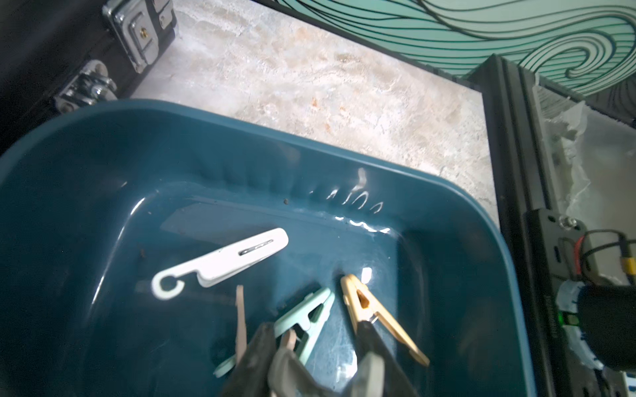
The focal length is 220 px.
(1) My fingers need to get to the black case located at column 54, row 33. Left or right, up or down, forward or back, by how much each? Use a full sentence.
Solution: In gripper coordinates, the offset from the fingertips to the black case located at column 54, row 33 is 13.1cm to the left, 10.9cm up and 7.5cm forward.
(2) In this picture, the tan clothespin located at column 365, row 306 is left of the gripper or right? Use a full sentence.
Solution: From the hand's current position, the tan clothespin located at column 365, row 306 is to the right.
(3) In gripper-forward terms, how far away is the white clothespin located at column 215, row 266 from the tips? Use a full sentence.
Solution: Depth-wise, along the approach, the white clothespin located at column 215, row 266 lies in front of the fingers by 4.7cm.
(4) Which way is the white clothespin located at column 215, row 266 from the gripper, left or right? Use a full sentence.
Solution: With respect to the fingers, the white clothespin located at column 215, row 266 is located on the left.
